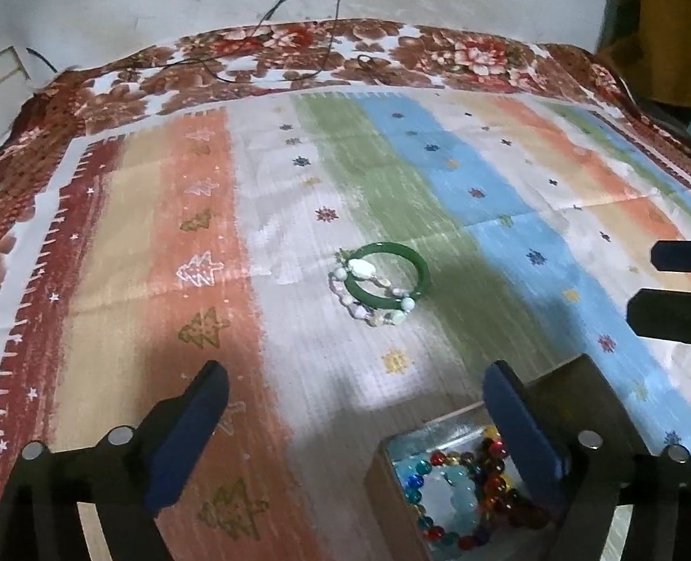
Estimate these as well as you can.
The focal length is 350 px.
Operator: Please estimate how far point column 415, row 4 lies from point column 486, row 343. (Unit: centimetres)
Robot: approx. 106.2 cm
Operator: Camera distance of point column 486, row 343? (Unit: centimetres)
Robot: approx. 26.0 cm
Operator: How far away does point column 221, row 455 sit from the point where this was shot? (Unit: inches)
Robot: approx. 7.5 in
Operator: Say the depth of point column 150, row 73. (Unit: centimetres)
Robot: approx. 64.1 cm
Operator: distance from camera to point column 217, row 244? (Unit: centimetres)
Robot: approx. 32.1 cm
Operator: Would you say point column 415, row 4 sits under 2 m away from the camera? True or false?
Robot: true
